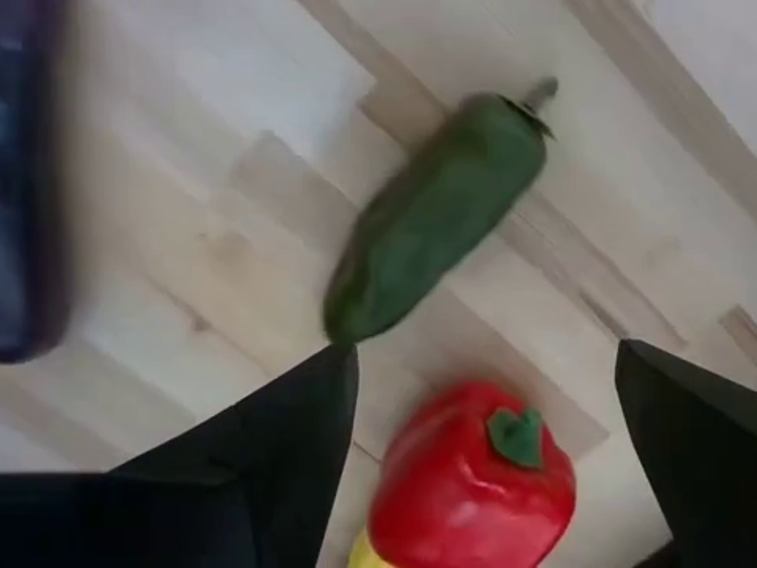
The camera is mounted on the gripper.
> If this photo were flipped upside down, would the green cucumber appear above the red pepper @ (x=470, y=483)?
No
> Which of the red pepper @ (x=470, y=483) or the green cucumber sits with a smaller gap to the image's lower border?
The red pepper
